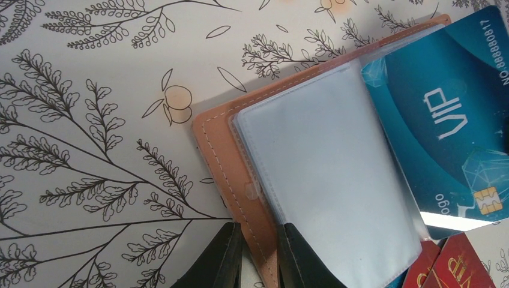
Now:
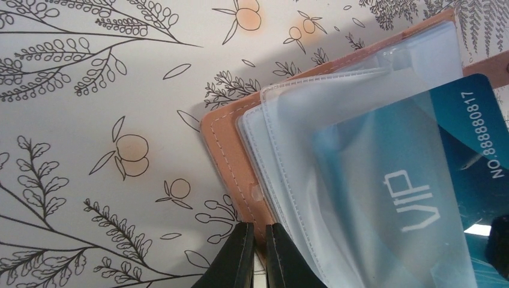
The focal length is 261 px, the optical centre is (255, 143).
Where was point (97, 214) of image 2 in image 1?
[147, 153]
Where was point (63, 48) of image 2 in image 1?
[123, 6]
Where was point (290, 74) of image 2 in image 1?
[320, 41]
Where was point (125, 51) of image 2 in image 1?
[174, 11]
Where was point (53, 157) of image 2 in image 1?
[113, 100]
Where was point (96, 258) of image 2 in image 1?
[146, 192]
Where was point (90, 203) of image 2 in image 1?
[142, 143]
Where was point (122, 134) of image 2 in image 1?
[170, 85]
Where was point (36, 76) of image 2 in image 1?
[102, 29]
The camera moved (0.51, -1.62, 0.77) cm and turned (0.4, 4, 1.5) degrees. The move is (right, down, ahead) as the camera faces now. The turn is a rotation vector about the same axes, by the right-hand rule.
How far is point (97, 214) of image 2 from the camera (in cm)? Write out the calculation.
In image 1: (147, 153)
Lens distortion: small
With the camera's turn undone = (147, 153) rotated by (-0.4, -4, -1.5) degrees = (125, 158)
Shift in y = 158 - 214 = -56 px
Pixels from centre = 158 - 143 = 15 px
Depth = (focal length × move down - pixels from centre × move ahead) / shift = (261 × (-1.62) - 15 × 0.77) / (-56) = (-422.82 - 11.55) / (-56) = -434.37 / (-56) = 7.8 cm
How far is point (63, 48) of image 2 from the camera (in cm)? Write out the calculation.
In image 1: (123, 6)
Lens distortion: small
With the camera's turn undone = (123, 6) rotated by (-0.4, -4, -1.5) degrees = (96, 7)
Shift in y = 7 - 48 = -41 px
Pixels from centre = 7 - 143 = -136 px
Depth = (focal length × move down - pixels from centre × move ahead) / shift = (261 × (-1.62) - (-136) × 0.77) / (-41) = (-422.82 - (-104.72)) / (-41) = -318.1 / (-41) = 7.8 cm
